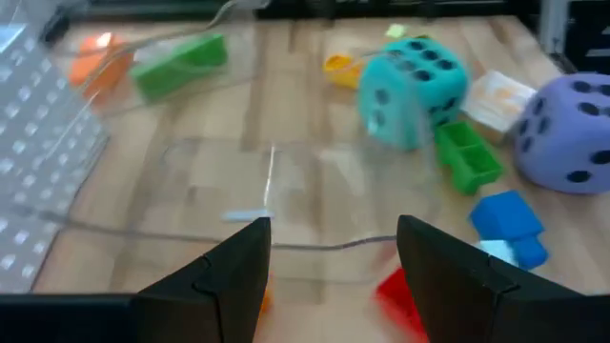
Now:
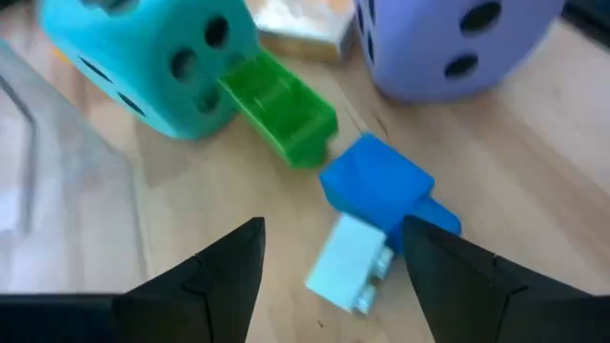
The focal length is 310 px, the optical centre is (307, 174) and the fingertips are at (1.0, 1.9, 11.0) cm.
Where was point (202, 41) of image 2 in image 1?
[442, 106]
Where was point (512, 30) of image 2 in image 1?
out of view
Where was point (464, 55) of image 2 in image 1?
[583, 172]
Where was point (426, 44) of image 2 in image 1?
[565, 158]
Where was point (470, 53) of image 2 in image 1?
[587, 172]
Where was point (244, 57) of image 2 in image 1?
[450, 120]
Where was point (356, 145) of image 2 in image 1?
[506, 193]
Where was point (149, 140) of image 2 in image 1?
[367, 138]
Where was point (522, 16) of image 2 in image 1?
out of view
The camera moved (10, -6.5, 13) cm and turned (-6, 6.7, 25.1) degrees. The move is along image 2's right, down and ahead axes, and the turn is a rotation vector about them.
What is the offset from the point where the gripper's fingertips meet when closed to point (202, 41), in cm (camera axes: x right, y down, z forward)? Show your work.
Same point in image 1: (442, 106)
Lens distortion: small
Without the rotation = (442, 106) rotated by (6, -6.7, -25.1) degrees = (358, 31)
Disparity in x = 358 - 202 = 156 px
Pixels from centre = 358 - 307 = 51 px
Depth = (focal length × move right - pixels from centre × move ahead) / disparity = (310 × 10 - 51 × 13) / 156 = (3100 - 663) / 156 = 2437 / 156 = 15.6 cm
Right of the camera = (x - centre x) × depth / focal length = (202 - 307) × 15.6 / 310 = -5.3 cm
Down from the camera = (y - centre y) × depth / focal length = (41 - 174) × 15.6 / 310 = -6.7 cm
Offset = (right, down, depth) - fingertips = (-5.3, -6.7, 15.6) - (1.0, 1.9, 11.0) = (-6.3, -8.6, 4.6) cm
Would the fingertips close on that exact spot? no
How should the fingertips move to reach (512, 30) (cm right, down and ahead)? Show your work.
Same point in image 1: out of view, so can't triangulate
Depth by eye ≈ 13.7 cm
Right of the camera ≈ 9.2 cm
Down from the camera ≈ -6.5 cm
Offset = (right, down, depth) - fingertips = (9.2, -6.5, 13.7) - (1.0, 1.9, 11.0) = (8.2, -8.4, 2.7) cm
Would the fingertips close on that exact spot? no
